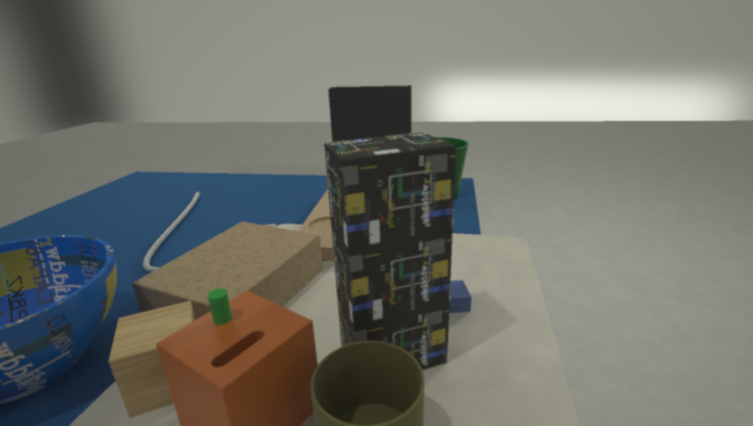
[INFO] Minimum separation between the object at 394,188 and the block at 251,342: 0.025 m
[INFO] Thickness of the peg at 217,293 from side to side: 0.011 m
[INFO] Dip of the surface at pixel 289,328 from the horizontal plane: 0 deg
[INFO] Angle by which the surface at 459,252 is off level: 0 deg
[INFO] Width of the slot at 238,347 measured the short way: 0.009 m
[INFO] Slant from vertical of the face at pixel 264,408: 0 deg
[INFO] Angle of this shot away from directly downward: 67 deg
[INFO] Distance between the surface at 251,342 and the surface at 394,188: 0.119 m
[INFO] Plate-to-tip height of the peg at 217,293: 0.018 m
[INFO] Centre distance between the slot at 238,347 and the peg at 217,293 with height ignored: 0.031 m
